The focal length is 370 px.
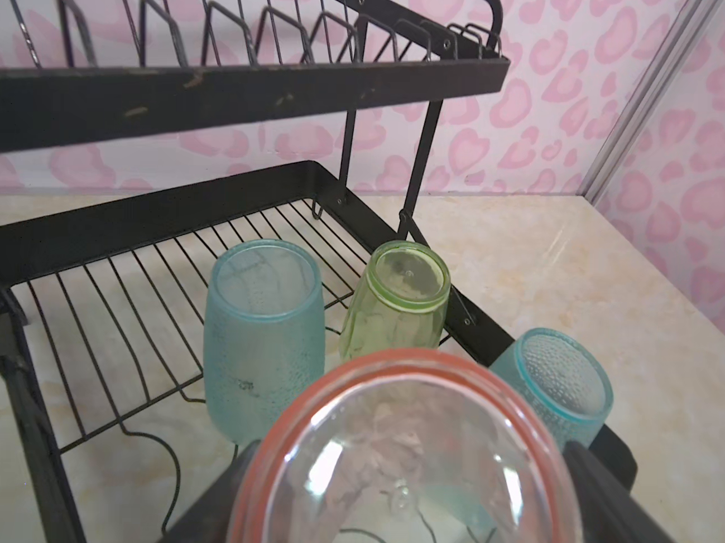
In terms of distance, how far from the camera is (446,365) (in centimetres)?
8.2

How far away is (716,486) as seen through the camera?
309 millimetres

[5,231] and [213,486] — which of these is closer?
[213,486]

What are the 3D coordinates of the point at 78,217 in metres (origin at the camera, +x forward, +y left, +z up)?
(0.329, 0.221, 0.042)

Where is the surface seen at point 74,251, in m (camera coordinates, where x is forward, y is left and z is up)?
(0.342, 0.231, 0.017)

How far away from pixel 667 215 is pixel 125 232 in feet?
2.452

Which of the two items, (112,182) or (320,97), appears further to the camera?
(112,182)

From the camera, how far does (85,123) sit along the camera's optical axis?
10.7 cm

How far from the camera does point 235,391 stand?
231 millimetres

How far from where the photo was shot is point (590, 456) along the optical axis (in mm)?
81

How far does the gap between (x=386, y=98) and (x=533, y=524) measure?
6.12 inches

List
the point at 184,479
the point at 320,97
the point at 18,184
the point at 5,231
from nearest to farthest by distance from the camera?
1. the point at 320,97
2. the point at 184,479
3. the point at 5,231
4. the point at 18,184

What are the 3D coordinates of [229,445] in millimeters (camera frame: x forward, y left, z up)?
(280, 88, -111)

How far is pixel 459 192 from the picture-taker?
24.26 inches

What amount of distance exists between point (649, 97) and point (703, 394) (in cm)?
44.2

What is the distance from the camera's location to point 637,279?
502 millimetres

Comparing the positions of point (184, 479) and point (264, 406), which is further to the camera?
point (184, 479)

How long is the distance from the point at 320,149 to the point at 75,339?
0.324 metres

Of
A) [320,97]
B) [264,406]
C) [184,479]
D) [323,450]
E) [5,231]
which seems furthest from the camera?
[5,231]

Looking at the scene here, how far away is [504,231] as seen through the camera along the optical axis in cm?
52.9

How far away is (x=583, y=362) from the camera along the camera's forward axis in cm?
20.8

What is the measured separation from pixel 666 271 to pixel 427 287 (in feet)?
1.849

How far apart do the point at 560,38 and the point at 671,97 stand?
0.232 metres
